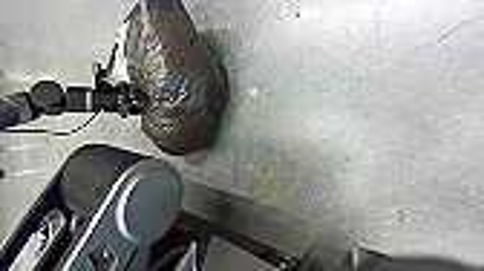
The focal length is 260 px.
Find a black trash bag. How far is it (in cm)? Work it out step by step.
Pixel: (174, 70)
Opposite edges: (137, 84), (215, 64)
Span in pixels = sqrt((215 - 137)^2 + (84 - 64)^2) = 81 px
True span ≈ 16.7 cm
Depth = focal length * true span / span in pixels = 260 * 16.7 / 81 = 53.6 cm
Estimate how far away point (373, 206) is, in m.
0.44
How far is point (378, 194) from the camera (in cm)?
43.7
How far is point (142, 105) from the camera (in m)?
0.63
